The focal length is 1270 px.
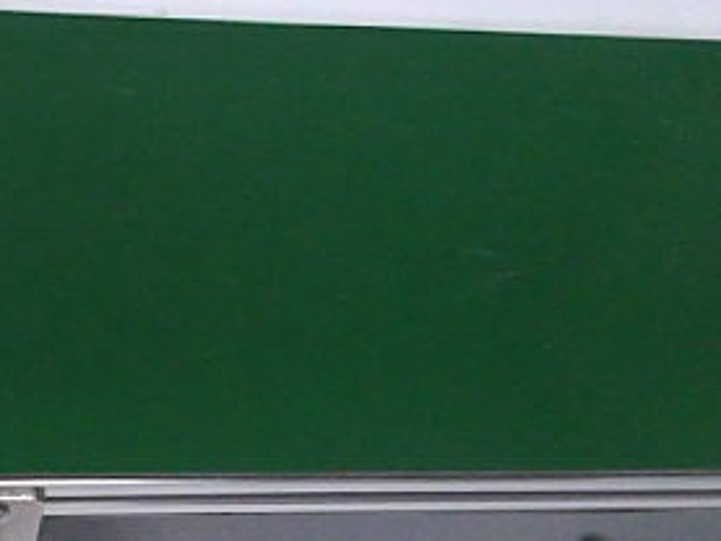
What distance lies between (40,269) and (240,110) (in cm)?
8.0

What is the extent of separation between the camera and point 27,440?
0.296m

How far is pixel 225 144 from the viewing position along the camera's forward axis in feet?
1.183

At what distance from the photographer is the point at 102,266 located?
329mm

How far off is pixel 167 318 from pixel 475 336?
0.272 ft

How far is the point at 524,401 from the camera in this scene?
341 millimetres

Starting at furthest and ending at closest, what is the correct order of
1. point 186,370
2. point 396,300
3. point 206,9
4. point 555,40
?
point 206,9 > point 555,40 > point 396,300 > point 186,370

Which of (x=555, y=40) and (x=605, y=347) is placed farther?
(x=555, y=40)

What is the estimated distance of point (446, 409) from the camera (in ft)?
1.093

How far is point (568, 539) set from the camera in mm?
369

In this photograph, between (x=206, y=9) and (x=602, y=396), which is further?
(x=206, y=9)

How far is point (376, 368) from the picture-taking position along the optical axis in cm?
33.4

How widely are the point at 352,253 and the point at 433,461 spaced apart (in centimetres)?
6.3

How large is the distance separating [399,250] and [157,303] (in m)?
0.071

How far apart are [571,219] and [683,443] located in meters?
0.072

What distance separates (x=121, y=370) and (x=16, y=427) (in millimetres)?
31

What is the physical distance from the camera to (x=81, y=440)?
300mm

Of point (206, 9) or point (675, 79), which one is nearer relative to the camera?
point (675, 79)

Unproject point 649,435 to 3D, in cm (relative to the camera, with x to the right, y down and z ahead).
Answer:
(7.4, 4.3, 34.6)

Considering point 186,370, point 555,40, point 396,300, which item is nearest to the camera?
point 186,370

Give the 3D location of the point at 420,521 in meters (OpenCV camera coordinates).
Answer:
(0.016, 0.066, 0.337)

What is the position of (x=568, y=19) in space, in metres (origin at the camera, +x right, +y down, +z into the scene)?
(0.080, -0.098, 0.527)

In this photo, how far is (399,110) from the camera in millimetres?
385
